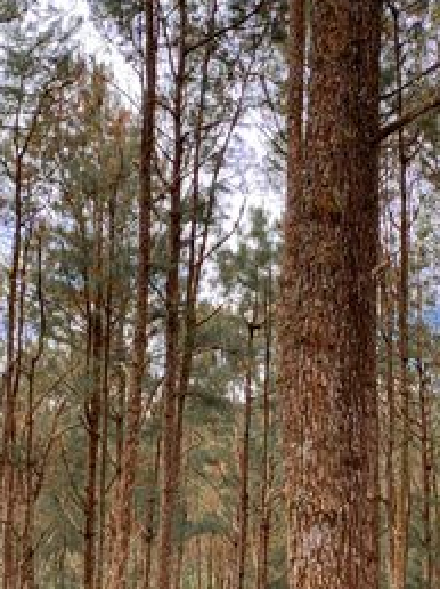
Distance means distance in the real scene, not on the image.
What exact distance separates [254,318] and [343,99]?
8535mm

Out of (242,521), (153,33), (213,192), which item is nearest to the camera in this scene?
(153,33)

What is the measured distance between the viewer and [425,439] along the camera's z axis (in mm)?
10406

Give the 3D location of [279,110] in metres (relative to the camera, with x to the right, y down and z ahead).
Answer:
(0.59, -1.82, 10.34)

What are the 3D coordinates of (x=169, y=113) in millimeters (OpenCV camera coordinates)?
(-446, -1627, 9432)

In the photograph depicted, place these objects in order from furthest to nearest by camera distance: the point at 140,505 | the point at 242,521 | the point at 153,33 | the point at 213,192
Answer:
the point at 140,505 → the point at 242,521 → the point at 213,192 → the point at 153,33

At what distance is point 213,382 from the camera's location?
1648cm

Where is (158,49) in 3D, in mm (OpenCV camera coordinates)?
(-546, -2193, 9417)

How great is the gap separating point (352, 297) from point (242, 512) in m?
8.68

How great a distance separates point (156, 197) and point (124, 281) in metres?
1.74

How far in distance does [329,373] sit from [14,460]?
315 inches

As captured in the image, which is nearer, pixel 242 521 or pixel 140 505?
pixel 242 521

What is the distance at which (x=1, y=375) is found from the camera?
13.3 meters

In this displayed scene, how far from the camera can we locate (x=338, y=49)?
4584 millimetres

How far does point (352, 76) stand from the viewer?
4628mm

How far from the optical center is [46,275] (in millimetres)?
11880

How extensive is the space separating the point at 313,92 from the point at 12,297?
707 cm

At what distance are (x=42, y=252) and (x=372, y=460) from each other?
6.82 metres

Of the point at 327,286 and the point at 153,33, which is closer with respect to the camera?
the point at 327,286

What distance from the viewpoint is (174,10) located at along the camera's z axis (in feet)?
31.3

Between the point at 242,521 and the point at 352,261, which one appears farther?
the point at 242,521

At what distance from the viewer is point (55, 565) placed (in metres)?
19.5

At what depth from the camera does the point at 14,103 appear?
1039 centimetres
